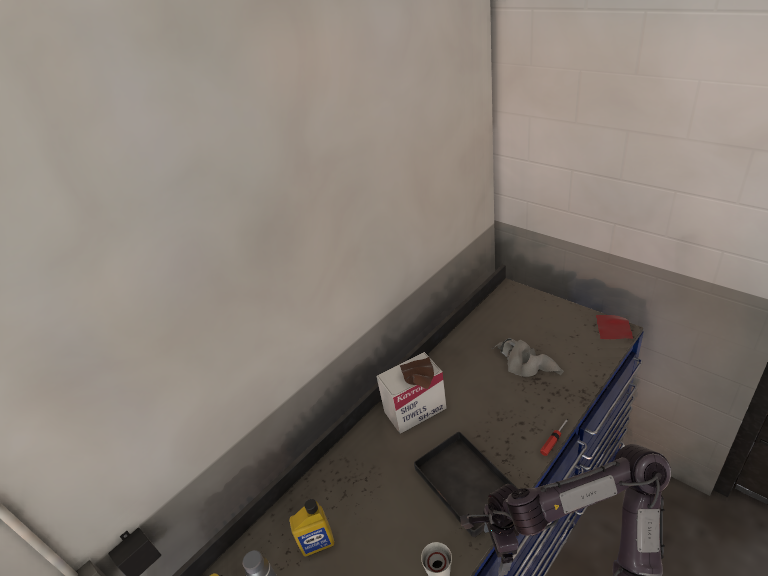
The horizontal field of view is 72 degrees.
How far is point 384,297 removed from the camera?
84.42 inches

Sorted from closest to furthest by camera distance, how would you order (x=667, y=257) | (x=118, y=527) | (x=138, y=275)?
(x=138, y=275)
(x=118, y=527)
(x=667, y=257)

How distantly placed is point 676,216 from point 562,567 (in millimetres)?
1705

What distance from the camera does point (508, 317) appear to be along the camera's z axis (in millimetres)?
2290

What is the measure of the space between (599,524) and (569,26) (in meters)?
2.296

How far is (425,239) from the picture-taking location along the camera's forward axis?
222.7 centimetres

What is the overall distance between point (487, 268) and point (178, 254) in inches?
67.79

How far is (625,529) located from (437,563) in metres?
0.570

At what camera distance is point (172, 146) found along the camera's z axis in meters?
1.286

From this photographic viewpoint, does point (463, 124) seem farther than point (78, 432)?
Yes

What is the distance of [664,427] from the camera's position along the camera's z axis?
8.655 ft

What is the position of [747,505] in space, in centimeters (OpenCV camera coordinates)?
(180.5, 108.0, 262.0)

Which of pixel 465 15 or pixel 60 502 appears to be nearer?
pixel 60 502

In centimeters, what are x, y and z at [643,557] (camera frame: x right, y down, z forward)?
(56.1, 58.3, 114.1)

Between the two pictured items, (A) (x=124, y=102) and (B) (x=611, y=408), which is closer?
(A) (x=124, y=102)

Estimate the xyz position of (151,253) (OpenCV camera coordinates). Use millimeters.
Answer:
(-589, -87, 1337)

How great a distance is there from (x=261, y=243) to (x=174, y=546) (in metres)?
1.041

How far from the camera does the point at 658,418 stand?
2632 mm

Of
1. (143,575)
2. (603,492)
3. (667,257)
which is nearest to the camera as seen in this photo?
(603,492)

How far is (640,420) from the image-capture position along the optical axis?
272.2 centimetres

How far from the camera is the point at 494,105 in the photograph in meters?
2.289

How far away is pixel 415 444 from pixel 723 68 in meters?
1.578

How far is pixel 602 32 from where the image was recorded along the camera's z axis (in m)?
1.839
